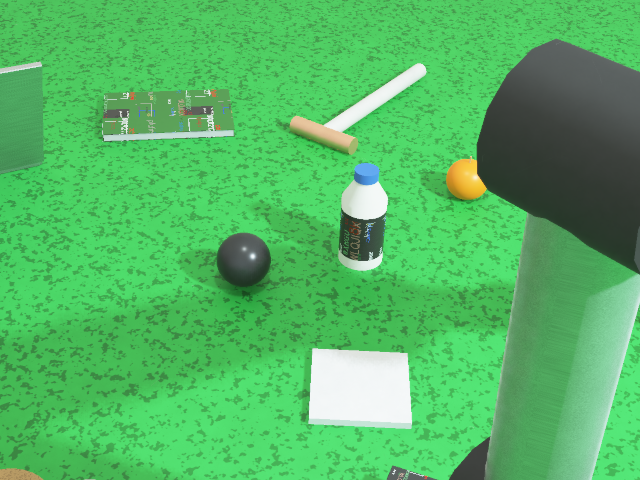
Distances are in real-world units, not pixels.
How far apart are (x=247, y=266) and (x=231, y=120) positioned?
1.378 feet

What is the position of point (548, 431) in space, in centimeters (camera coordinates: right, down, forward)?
(14.9, 12.5, 62.3)

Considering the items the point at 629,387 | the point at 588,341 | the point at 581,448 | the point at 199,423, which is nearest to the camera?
the point at 588,341

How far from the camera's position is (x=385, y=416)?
3.282ft

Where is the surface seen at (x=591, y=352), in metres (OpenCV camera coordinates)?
(0.164, 0.068, 0.578)

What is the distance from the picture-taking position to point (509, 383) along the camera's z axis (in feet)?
2.066

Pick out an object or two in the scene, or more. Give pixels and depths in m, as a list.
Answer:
- tile [360, 389]: 1.031 m
- bottle [363, 220]: 1.171 m

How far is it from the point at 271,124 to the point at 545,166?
103.5cm

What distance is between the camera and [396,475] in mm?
913

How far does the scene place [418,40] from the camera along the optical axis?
1.798 m

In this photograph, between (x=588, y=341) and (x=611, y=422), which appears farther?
(x=611, y=422)

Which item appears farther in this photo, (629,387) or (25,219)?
(25,219)

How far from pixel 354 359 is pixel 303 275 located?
0.171 metres

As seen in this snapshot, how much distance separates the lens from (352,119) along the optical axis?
1501 mm

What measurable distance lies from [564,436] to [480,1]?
1.488 meters

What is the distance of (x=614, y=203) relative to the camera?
483mm

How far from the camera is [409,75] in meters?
1.622

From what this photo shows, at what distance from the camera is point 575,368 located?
1.920ft
